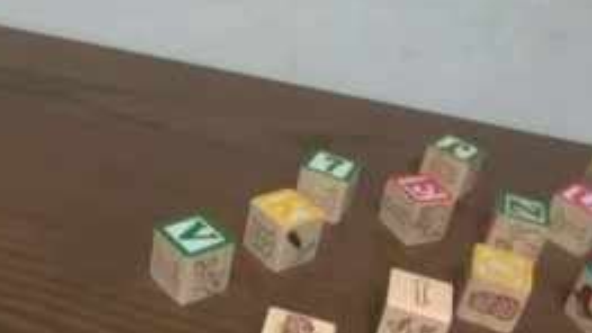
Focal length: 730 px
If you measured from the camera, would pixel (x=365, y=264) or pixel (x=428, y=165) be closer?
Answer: pixel (x=365, y=264)
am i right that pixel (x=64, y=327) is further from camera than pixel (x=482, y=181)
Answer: no
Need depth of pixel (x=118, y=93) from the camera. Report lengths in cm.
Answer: 55.5
